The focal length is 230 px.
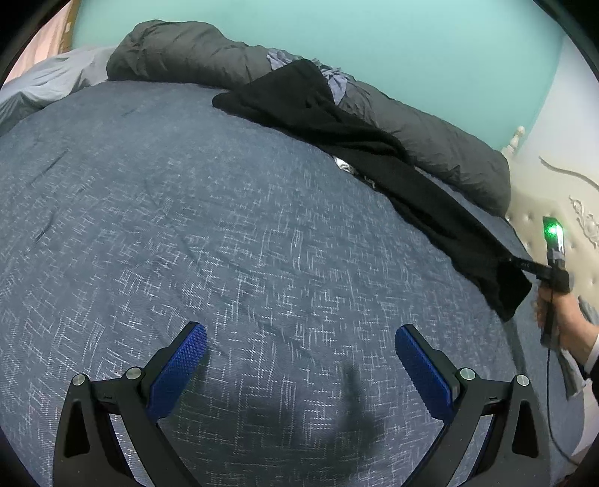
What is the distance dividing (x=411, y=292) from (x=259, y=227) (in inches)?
7.52

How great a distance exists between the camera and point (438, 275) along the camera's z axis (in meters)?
0.304

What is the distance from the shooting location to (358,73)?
746mm

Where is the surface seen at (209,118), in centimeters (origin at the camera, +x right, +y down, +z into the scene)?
(-18.9, -28.4, 38.9)

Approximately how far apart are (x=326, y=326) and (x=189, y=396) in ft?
0.384

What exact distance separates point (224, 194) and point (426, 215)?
338 mm

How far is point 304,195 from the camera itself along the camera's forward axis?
30.0cm

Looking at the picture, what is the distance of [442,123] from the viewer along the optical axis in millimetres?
712

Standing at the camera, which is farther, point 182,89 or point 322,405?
point 182,89

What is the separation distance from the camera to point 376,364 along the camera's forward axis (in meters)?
0.173

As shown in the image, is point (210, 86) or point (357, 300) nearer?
point (357, 300)

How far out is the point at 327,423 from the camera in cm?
12.9

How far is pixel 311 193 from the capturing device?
1.021 ft

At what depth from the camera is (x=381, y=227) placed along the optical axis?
326mm

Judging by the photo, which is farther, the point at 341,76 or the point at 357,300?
the point at 341,76

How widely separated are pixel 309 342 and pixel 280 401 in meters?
0.051

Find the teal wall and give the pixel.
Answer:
(374, 45)

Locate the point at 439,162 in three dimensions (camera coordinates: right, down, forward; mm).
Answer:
(518, -348, 698)
